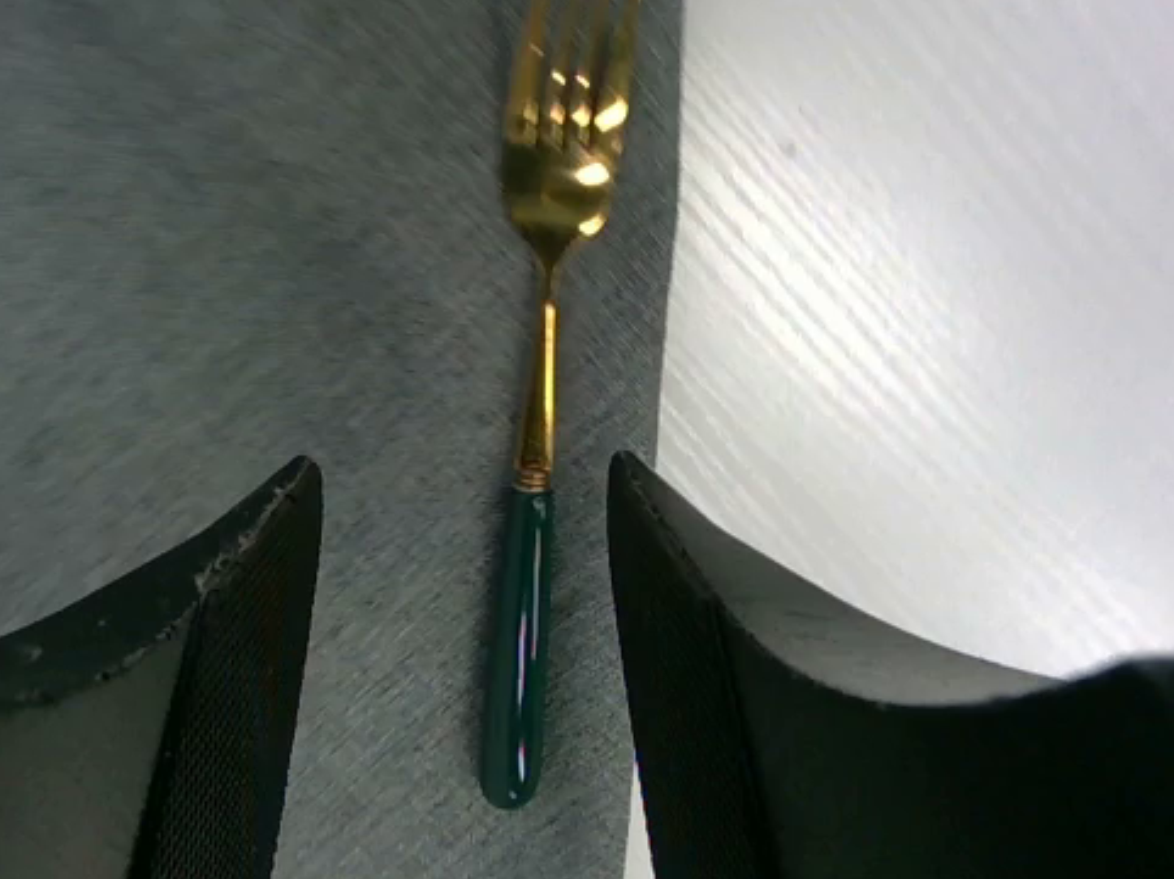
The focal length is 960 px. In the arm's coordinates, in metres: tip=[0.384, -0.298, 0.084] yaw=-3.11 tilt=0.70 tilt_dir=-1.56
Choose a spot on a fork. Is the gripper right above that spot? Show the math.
Fork: at (539, 461)
Spot straight below the gripper: (453, 375)
Error right in the picture ≈ 0.018 m
Error up in the picture ≈ -0.020 m
Picture right, in the arm's axes = (cos(yaw), sin(yaw)) = (cos(-3.11), sin(-3.11)) = (-1.000, -0.032)
Picture up, in the arm's axes = (-sin(yaw), cos(yaw)) = (0.032, -1.000)
Move = error right · picture right + error up · picture up = 0.018 · (-1.000, -0.032) + (-0.020) · (0.032, -1.000) = (-0.019, 0.019) m
Goal = tip + move = (0.384, -0.298) + (-0.019, 0.019) = (0.365, -0.279) m
Distance to move = √((-0.019)² + 0.019²) = 0.027 m
Lined up (within 0.02 m)? 0.027 ≥ 0.02, so no
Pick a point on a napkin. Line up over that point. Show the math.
Napkin: at (115, 169)
Spot straight below the gripper: (453, 375)
Error right in the picture ≈ -0.071 m
Error up in the picture ≈ 0.045 m
Picture right, in the arm's axes = (cos(yaw), sin(yaw)) = (cos(-3.11), sin(-3.11)) = (-1.000, -0.032)
Picture up, in the arm's axes = (-sin(yaw), cos(yaw)) = (0.032, -1.000)
Move = error right · picture right + error up · picture up = -0.071 · (-1.000, -0.032) + 0.045 · (0.032, -1.000) = (0.072, -0.043) m
Goal = tip + move = (0.384, -0.298) + (0.072, -0.043) = (0.456, -0.341) m
Distance to move = √(0.072² + (-0.043)²) = 0.084 m
Lined up to begin with (within 0.02 m)? 0.084 ≥ 0.02, so no
